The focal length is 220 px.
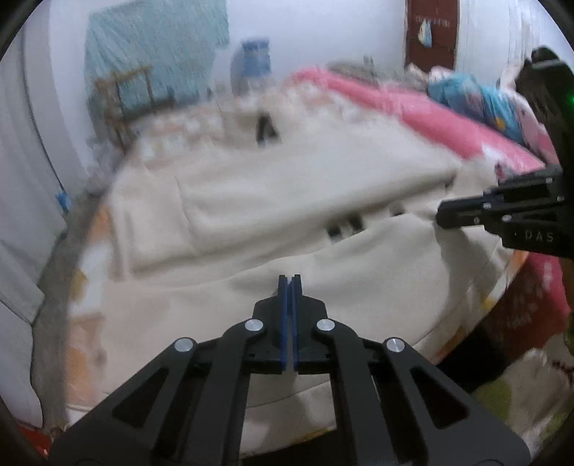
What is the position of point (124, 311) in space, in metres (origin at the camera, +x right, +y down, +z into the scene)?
(-0.119, 0.058, 0.124)

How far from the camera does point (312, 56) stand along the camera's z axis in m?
1.678

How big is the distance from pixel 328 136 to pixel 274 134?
0.084 metres

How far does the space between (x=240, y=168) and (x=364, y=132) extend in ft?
0.656

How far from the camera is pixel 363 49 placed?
5.852 feet

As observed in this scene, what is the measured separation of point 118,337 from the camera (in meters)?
0.109

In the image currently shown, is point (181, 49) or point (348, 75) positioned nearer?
point (348, 75)

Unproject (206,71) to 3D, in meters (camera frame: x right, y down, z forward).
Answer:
(-0.704, -1.404, 1.486)

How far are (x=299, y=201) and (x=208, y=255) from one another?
0.315ft

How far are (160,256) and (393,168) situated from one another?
0.864 feet

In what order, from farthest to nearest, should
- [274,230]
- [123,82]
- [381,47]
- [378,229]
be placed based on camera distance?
[381,47] → [123,82] → [274,230] → [378,229]

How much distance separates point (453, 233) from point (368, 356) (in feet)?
0.465

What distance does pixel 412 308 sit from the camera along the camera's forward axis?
0.374ft

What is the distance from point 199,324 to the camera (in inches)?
4.63

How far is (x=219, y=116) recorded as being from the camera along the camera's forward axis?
0.486 meters

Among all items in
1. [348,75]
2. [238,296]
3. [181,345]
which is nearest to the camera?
[181,345]

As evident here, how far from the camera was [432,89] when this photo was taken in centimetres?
64.6

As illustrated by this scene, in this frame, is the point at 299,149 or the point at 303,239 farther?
the point at 299,149

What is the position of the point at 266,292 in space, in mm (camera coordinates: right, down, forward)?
(-12, 34, 127)

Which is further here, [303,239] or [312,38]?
[312,38]

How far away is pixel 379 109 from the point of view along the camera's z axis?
0.462m

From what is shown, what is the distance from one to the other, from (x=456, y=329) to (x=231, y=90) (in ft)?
7.256

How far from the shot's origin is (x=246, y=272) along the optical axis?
0.137 meters
